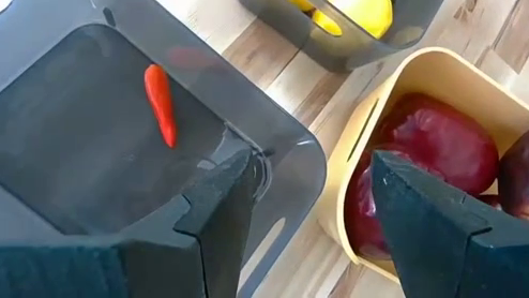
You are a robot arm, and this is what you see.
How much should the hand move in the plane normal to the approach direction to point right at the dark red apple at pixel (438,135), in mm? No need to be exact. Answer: 92 mm right, 41 mm down
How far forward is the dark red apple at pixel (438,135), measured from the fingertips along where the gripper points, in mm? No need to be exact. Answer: 115 mm
